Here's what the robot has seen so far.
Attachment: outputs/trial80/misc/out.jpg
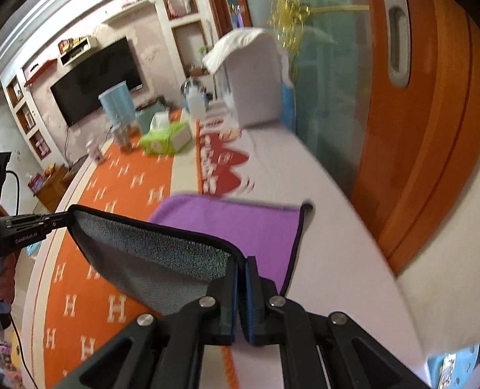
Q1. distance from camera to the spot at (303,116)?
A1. 20.9in.

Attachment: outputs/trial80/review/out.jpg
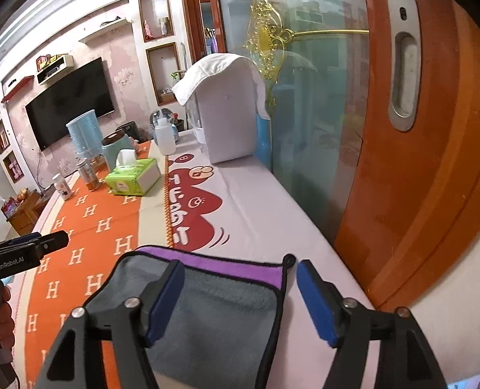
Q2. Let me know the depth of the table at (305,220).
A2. 14.3in or so.

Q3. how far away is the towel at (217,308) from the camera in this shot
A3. It's about 9.3in away.

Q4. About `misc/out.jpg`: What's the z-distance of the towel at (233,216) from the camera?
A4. Around 13.4in.

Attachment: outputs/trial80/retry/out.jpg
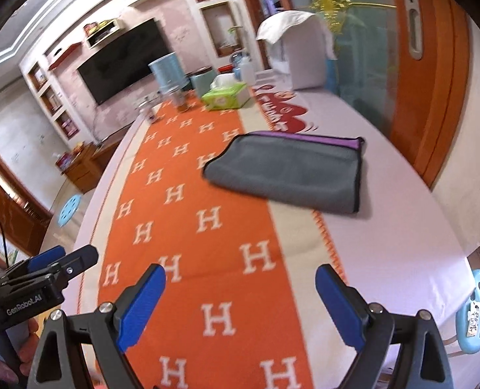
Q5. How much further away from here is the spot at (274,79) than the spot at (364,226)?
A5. The spot at (274,79) is farther by 19.7in.

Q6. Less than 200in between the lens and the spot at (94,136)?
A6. yes

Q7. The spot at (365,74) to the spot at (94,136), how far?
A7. About 115.1in apart.

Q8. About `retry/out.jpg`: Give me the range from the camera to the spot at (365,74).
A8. Approximately 17.2in.

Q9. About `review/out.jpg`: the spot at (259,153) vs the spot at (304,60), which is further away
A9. The spot at (259,153) is deeper.

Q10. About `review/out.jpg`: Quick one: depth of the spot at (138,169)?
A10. 18.4in, roughly.

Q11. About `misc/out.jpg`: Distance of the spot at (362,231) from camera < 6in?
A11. no

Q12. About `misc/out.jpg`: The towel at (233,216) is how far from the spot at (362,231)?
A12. Around 8.6in, point to point.

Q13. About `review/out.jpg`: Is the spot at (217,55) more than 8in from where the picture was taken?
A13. yes

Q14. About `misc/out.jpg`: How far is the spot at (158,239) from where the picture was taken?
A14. Looks like 5.5in.

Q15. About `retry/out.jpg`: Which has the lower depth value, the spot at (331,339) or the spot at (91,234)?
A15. The spot at (331,339) is the nearer one.

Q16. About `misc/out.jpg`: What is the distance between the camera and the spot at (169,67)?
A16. 64.9in, roughly.

